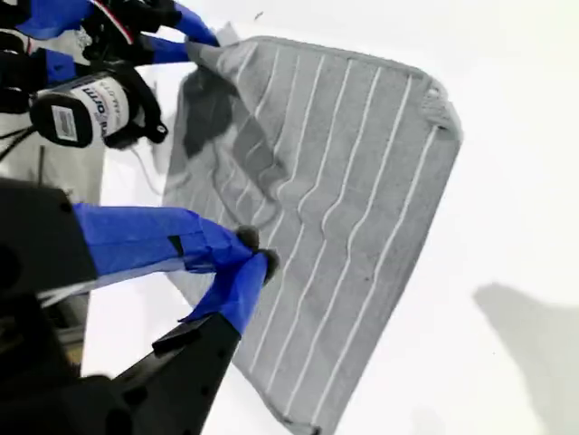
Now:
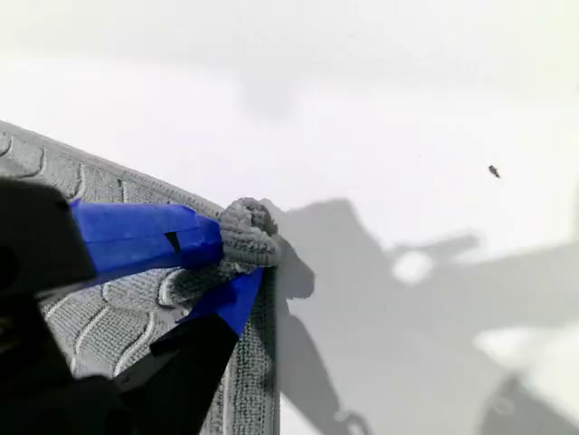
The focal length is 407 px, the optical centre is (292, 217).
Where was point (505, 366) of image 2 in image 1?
out of view
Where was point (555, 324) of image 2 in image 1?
out of view
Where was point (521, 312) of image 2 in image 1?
out of view
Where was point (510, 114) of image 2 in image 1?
out of view
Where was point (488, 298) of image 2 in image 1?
out of view
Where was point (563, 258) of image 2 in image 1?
out of view
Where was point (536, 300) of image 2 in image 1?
out of view
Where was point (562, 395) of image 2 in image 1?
out of view
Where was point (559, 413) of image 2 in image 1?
out of view
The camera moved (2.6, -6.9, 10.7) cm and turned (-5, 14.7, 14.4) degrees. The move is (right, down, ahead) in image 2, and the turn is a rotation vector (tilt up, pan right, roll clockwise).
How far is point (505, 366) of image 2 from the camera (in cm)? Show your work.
Same point in image 1: out of view, so can't triangulate
Estimated depth ≈ 11.7 cm
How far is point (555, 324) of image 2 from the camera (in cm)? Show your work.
Same point in image 1: out of view, so can't triangulate
Estimated depth ≈ 10.9 cm
